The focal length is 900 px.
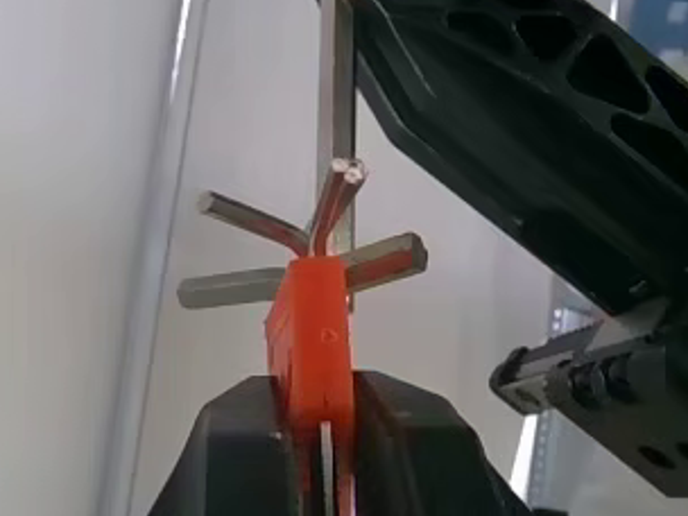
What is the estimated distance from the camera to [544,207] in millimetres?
118

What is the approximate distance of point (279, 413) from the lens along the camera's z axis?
0.279ft

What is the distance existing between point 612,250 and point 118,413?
869mm

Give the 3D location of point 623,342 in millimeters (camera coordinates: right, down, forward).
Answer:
(37, 12, 125)

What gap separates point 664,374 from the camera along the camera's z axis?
0.116m

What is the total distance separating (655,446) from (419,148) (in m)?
0.052

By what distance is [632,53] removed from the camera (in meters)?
0.124

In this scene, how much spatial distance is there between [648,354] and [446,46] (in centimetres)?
4.6

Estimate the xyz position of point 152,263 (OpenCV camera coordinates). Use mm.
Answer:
(-202, 7, 926)

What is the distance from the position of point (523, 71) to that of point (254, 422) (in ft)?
0.185

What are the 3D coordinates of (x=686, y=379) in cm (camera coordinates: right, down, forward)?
(4.2, 1.5, 11.6)

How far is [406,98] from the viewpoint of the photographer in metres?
0.114

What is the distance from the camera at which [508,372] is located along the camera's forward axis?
15.4 cm

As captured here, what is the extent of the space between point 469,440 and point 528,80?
0.053m

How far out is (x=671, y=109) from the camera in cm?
12.6

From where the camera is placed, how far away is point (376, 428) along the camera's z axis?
0.275ft

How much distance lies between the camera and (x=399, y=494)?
73mm

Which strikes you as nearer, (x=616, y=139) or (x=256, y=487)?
(x=256, y=487)
